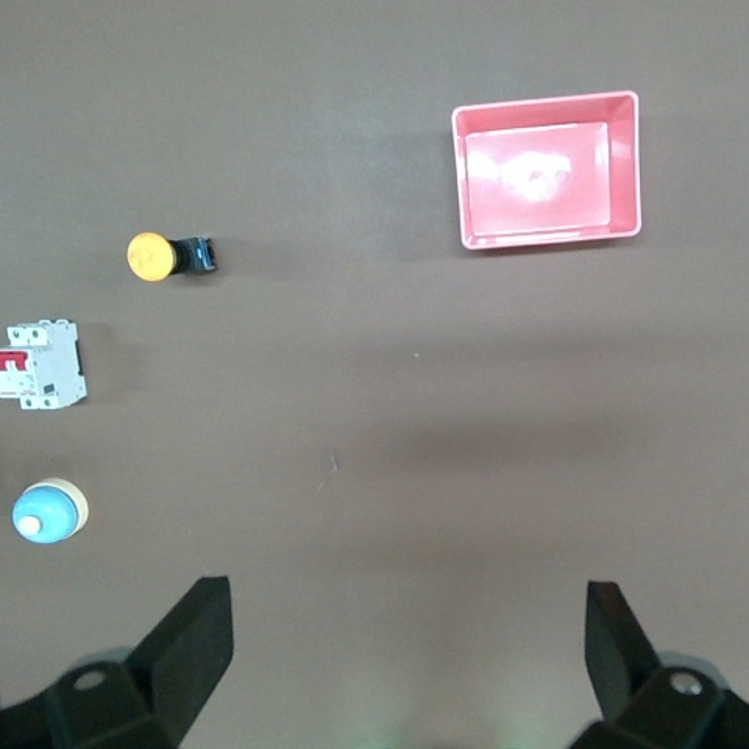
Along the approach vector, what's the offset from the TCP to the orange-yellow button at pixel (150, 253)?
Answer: roughly 33.9 cm
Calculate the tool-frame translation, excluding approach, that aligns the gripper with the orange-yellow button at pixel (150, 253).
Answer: 23.2 cm to the left; 12.1 cm up
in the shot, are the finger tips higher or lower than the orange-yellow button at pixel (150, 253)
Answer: lower
